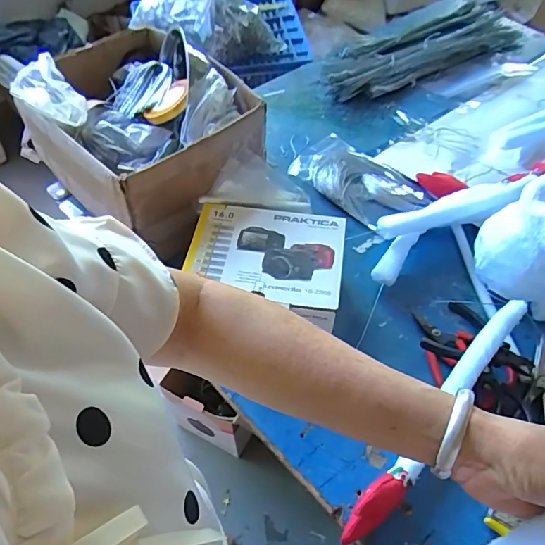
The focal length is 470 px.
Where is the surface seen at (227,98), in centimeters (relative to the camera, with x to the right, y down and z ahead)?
(-7.2, -26.8, 77.8)

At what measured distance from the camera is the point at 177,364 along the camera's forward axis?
1.142 ft

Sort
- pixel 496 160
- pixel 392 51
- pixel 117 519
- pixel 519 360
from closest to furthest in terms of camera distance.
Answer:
pixel 117 519 → pixel 519 360 → pixel 496 160 → pixel 392 51

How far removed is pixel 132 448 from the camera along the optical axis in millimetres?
216

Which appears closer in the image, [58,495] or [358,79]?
[58,495]

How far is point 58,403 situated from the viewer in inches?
7.84

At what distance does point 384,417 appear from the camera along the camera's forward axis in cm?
29.4

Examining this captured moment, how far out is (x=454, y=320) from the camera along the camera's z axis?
0.739 meters

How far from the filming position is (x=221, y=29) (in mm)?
1294

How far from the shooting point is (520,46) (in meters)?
1.270

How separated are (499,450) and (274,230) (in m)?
0.492

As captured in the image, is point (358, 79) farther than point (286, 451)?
Yes

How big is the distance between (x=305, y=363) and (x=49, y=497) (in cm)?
17.6

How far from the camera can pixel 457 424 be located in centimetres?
27.9

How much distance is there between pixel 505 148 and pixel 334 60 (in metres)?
0.488

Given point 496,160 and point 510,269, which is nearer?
point 510,269

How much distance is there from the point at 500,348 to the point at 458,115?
0.603 meters

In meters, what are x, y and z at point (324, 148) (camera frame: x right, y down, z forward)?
(0.105, -0.246, 1.000)

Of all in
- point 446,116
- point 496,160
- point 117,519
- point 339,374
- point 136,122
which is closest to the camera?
point 117,519

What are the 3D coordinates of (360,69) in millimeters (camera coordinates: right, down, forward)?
(204, -461, 1159)

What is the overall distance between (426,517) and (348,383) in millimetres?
356

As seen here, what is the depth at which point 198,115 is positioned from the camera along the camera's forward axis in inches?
30.26

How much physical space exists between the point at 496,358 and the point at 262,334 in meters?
0.488
